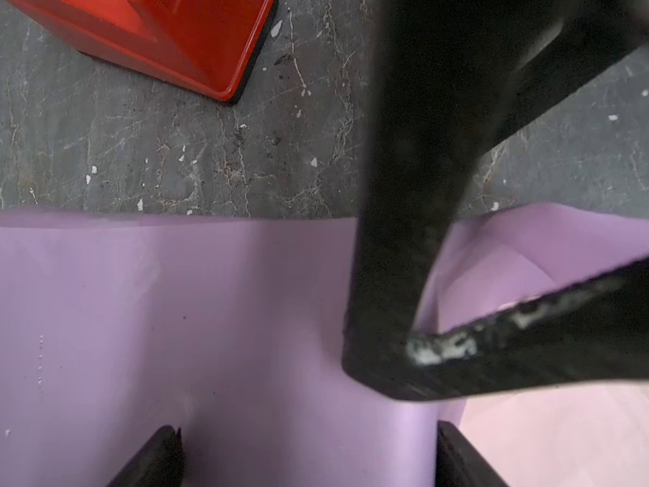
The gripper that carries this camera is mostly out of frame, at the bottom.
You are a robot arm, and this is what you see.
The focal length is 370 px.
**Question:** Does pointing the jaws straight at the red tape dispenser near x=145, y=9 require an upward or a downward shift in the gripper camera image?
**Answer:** up

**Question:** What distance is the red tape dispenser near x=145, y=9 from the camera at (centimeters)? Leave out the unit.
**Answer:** 15.1

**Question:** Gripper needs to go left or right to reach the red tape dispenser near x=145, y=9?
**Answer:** left

